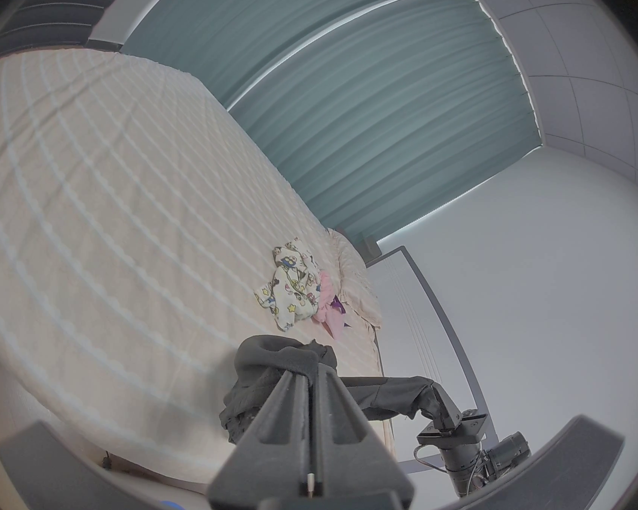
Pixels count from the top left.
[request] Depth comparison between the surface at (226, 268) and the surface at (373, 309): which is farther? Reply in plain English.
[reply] I'd go with the surface at (373, 309).
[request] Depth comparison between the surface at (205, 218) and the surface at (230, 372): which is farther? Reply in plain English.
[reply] I'd go with the surface at (205, 218).
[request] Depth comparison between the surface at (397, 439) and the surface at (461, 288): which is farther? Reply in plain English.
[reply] I'd go with the surface at (461, 288).
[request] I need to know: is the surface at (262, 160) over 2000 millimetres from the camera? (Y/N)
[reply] N
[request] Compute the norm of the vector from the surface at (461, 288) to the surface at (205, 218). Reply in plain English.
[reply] Looks like 1320 millimetres.
